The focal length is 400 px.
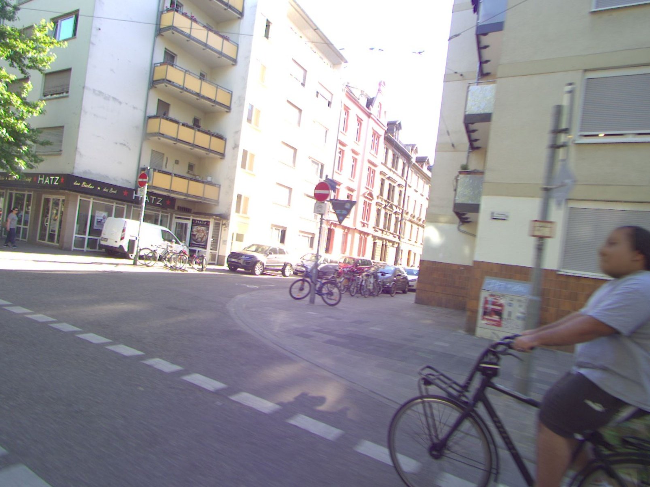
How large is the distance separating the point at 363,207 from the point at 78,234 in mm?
26275

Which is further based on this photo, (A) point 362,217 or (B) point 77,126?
(A) point 362,217

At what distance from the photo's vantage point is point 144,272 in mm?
14584

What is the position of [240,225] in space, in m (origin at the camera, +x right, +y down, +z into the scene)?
(-5.34, -1.11, 25.12)

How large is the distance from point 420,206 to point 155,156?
41.6 m

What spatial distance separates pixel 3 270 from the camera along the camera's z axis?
1054 cm

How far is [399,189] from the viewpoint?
4847 cm

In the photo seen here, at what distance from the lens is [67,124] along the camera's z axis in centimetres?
1896

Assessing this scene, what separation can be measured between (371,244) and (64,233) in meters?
29.8

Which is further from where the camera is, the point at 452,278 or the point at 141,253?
the point at 141,253

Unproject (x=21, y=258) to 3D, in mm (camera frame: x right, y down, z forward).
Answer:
(-10818, 506, 13966)

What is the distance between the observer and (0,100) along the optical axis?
1464cm

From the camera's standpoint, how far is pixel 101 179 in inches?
770

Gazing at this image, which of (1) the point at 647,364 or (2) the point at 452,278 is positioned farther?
(2) the point at 452,278

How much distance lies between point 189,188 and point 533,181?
712 inches

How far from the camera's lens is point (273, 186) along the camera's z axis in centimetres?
2688

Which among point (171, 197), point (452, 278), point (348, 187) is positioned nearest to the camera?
point (452, 278)

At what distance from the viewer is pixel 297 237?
1183 inches

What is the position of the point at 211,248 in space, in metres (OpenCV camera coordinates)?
(-6.56, 0.28, 22.94)

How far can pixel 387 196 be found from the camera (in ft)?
150

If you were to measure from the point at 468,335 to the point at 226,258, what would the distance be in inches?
662

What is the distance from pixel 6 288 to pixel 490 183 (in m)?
10.7

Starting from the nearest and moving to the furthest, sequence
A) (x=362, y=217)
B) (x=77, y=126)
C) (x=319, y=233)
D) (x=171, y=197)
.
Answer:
(x=77, y=126) → (x=171, y=197) → (x=319, y=233) → (x=362, y=217)
